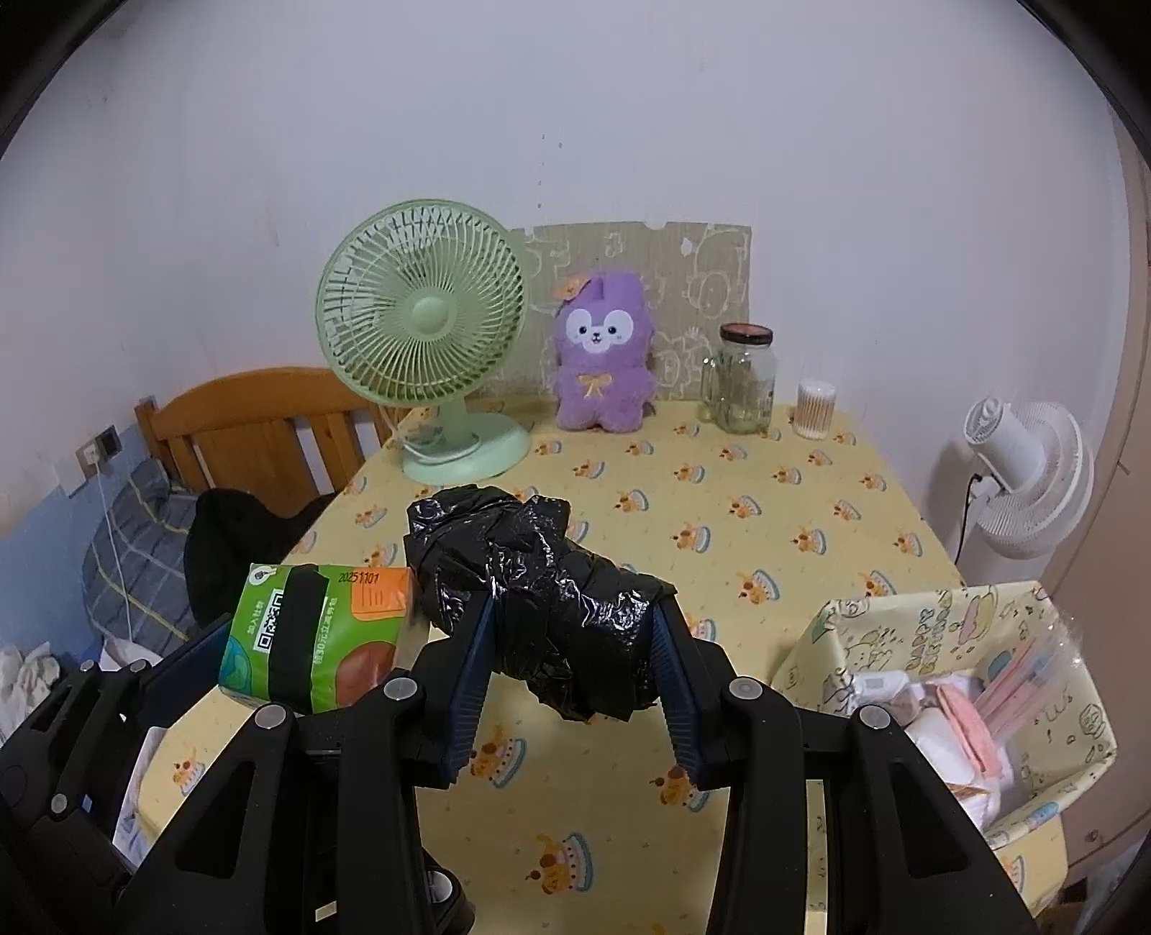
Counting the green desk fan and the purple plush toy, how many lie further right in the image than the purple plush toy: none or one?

none

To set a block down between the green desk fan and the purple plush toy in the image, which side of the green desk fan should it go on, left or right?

right

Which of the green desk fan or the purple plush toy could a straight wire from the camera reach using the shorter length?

the green desk fan

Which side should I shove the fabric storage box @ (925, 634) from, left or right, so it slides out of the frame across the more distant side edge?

right

